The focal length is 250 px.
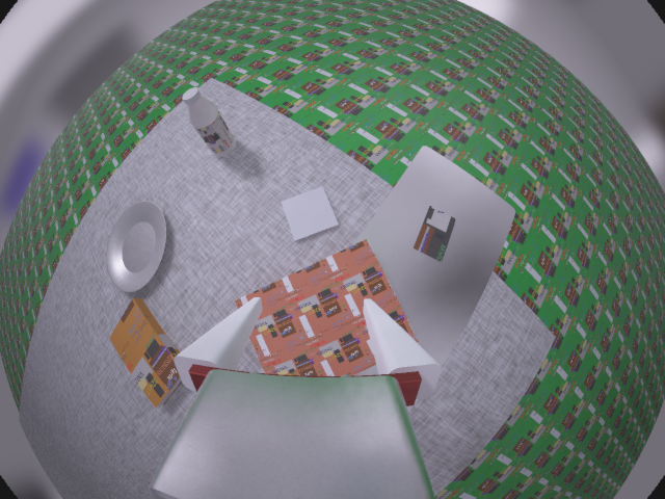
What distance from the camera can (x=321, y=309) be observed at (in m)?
0.347

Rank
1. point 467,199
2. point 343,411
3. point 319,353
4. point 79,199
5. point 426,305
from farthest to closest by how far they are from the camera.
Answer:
point 79,199
point 467,199
point 426,305
point 319,353
point 343,411

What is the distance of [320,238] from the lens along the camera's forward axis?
40.2cm

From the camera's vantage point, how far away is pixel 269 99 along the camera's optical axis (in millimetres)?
1500

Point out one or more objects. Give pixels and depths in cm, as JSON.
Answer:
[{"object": "bottle", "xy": [209, 123], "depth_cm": 35.9}, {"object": "box", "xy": [323, 316], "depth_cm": 34.4}, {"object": "plate", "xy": [136, 245], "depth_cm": 41.0}, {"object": "tile", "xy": [309, 213], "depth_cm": 40.5}, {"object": "book", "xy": [147, 352], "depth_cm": 33.4}, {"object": "card", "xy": [434, 234], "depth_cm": 39.5}]

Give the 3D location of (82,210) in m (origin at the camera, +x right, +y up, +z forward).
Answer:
(-2.191, 0.342, 1.385)

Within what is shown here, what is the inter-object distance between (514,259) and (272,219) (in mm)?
1374

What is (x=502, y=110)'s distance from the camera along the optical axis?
4.742 feet

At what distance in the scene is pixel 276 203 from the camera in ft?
1.379

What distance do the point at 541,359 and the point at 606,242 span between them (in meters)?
2.026

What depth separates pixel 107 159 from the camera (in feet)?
4.911

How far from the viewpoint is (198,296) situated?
0.385 metres

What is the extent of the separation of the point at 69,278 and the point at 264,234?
0.612m

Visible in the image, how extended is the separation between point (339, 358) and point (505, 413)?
1.119ft

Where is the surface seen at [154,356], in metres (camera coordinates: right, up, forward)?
(-0.313, -0.187, 0.333)

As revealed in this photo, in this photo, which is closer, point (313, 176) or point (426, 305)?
point (426, 305)

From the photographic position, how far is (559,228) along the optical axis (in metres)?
1.197

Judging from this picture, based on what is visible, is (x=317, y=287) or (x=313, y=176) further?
(x=313, y=176)
